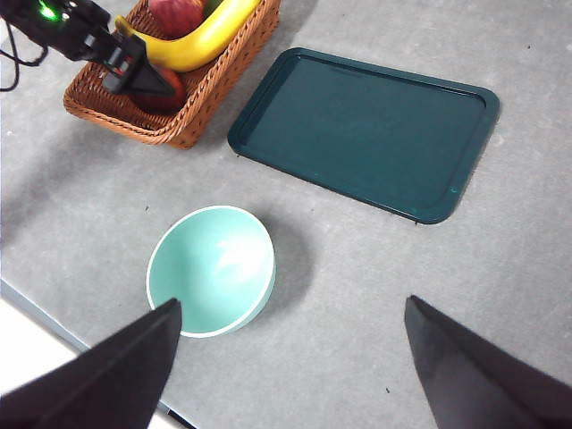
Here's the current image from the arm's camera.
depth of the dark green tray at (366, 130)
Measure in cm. 44 centimetres
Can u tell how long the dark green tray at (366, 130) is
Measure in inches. 11 inches
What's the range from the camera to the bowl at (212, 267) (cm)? 41 centimetres
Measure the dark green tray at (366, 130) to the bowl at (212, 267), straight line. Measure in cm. 22 centimetres
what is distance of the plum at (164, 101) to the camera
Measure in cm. 49 centimetres
